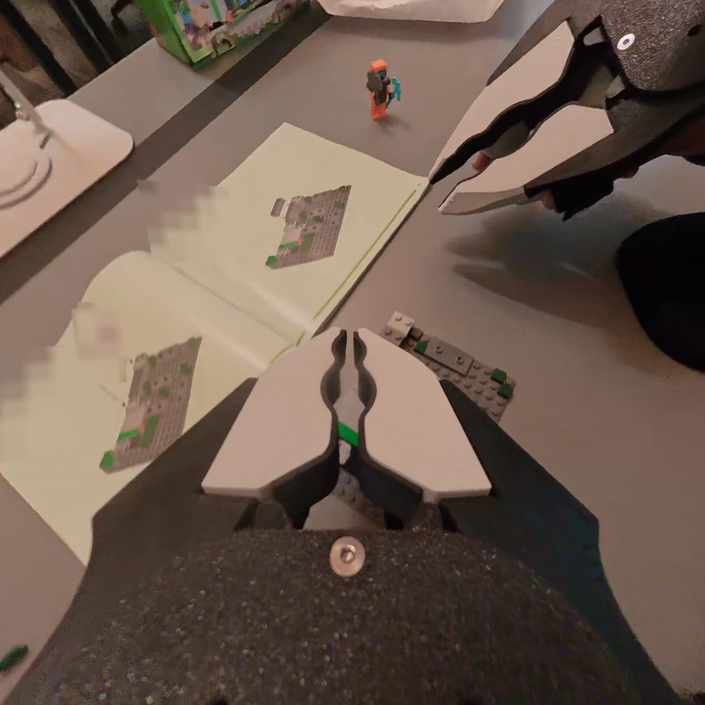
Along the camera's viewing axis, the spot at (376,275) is 25 cm out.
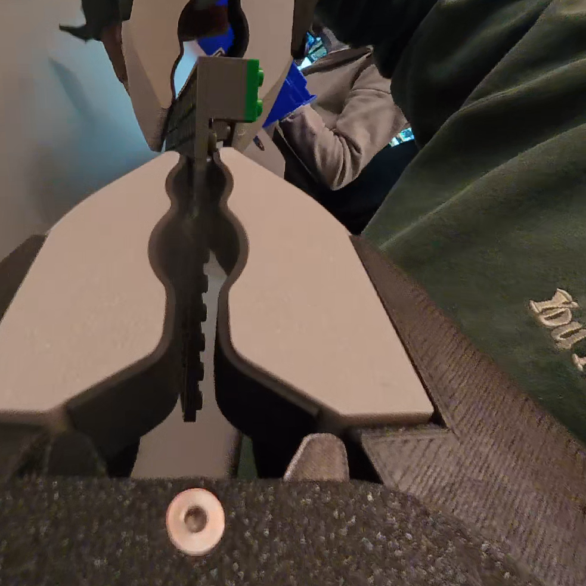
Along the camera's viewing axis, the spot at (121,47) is 20 cm out.
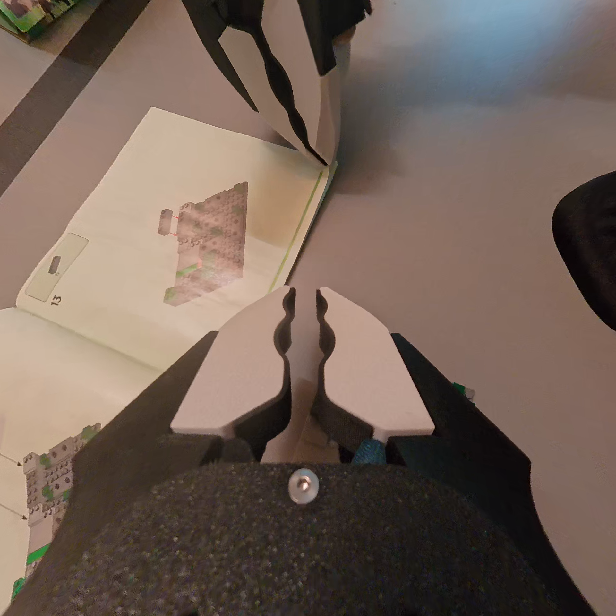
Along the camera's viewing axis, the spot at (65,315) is 19 cm out.
